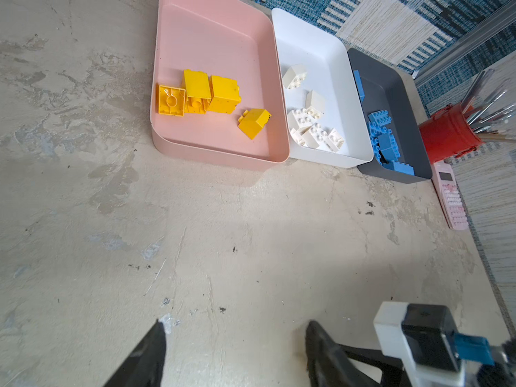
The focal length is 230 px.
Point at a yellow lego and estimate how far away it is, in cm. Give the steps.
Position in the image: (254, 119)
Edge pixels: (243, 131), (263, 109)
Apparent span = √((263 - 243)² + (131 - 109)²) = 30 px
True span ≈ 4.2 cm
Distance = focal length × true span / apparent span = 230 × 4.2 / 30 = 32.2 cm
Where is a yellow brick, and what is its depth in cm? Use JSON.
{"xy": [194, 79], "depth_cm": 29.9}
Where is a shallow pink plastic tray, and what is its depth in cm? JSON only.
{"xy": [215, 36], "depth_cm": 38.6}
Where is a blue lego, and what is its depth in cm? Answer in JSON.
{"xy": [357, 76], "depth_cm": 47.6}
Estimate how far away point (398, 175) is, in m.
0.443
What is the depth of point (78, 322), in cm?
20.6
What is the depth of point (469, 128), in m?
0.442
